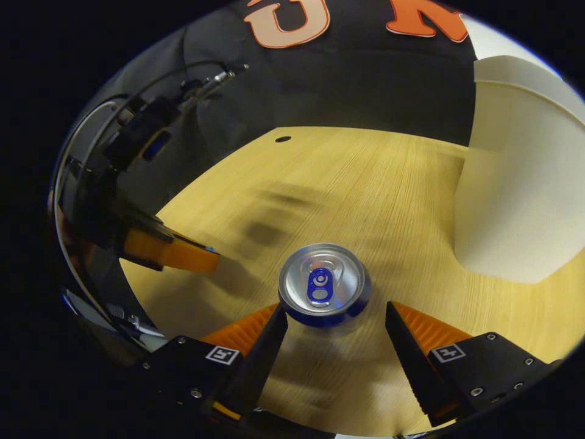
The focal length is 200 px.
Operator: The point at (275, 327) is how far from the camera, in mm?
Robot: 108 mm.
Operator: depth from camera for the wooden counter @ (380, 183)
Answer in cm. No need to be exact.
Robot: 30 cm.
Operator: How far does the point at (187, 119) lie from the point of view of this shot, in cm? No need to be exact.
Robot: 53 cm.
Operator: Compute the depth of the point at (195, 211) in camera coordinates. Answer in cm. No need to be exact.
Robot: 38 cm.
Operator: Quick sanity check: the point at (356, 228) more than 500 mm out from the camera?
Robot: No.
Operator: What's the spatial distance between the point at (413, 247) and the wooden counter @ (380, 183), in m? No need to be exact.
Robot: 0.15 m.
